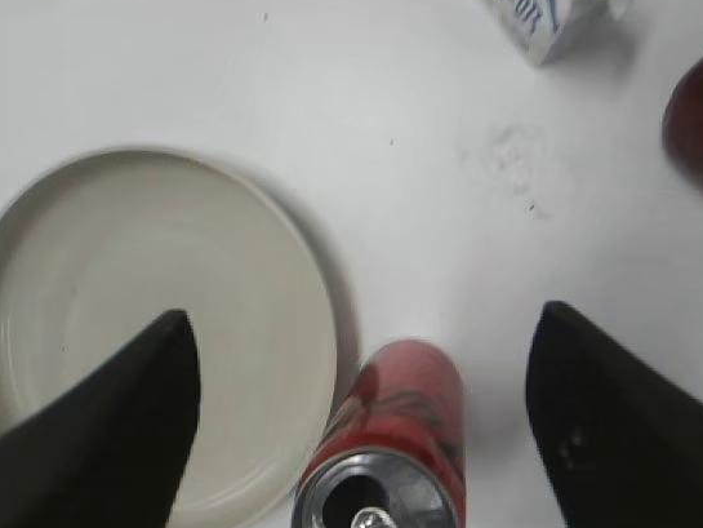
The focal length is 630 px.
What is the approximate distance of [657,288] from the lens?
12.20 inches

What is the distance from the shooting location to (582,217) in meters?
0.312

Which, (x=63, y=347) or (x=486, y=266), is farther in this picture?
(x=63, y=347)

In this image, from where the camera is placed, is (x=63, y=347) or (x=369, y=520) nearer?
(x=369, y=520)

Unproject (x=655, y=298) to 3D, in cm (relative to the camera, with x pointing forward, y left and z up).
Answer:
(31.1, -15.0, -1.7)

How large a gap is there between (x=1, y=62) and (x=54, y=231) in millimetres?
103

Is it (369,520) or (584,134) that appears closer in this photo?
(369,520)

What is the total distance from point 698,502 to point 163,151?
28.8 cm

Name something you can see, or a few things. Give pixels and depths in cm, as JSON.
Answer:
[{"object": "cola", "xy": [391, 451], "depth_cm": 19.3}, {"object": "plate", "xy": [34, 276], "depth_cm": 35.9}]

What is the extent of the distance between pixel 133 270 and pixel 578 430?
0.297m

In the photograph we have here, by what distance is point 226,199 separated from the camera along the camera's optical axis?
1.092 ft

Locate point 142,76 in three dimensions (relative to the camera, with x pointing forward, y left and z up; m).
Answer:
(0.346, 0.114, 0.102)

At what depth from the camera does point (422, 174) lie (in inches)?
12.76

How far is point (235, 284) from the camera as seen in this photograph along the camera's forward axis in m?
0.342

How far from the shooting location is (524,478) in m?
0.333

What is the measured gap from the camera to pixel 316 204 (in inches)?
13.25

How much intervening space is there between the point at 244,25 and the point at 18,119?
14.2 cm

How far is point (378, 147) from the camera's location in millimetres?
327
